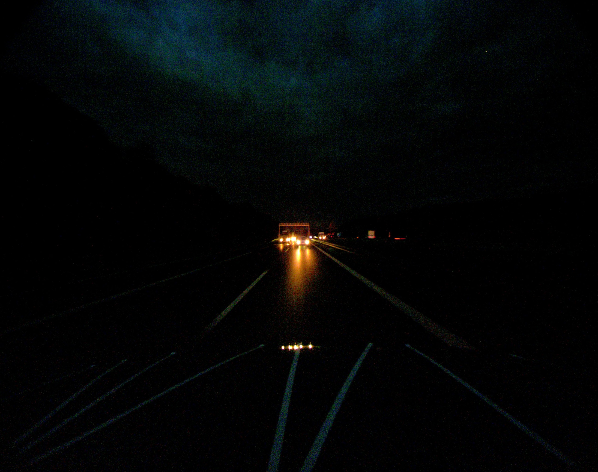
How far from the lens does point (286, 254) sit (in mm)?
19433

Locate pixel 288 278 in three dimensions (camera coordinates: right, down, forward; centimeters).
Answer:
(-47, 158, 816)

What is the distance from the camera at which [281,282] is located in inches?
297

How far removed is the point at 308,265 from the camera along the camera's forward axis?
11835mm

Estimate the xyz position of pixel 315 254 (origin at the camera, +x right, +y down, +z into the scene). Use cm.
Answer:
(127, 140, 1774)

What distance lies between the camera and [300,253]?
19530 millimetres

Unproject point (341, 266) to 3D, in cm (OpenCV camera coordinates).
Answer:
(215, 148, 1093)

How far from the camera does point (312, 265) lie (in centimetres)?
1187

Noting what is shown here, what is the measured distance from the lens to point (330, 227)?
22996 millimetres

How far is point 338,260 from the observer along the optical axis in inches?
533

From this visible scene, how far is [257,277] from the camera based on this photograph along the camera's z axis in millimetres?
8658

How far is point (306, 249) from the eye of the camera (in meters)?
24.6

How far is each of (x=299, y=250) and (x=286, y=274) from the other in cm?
1439

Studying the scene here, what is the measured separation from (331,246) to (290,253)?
681 cm
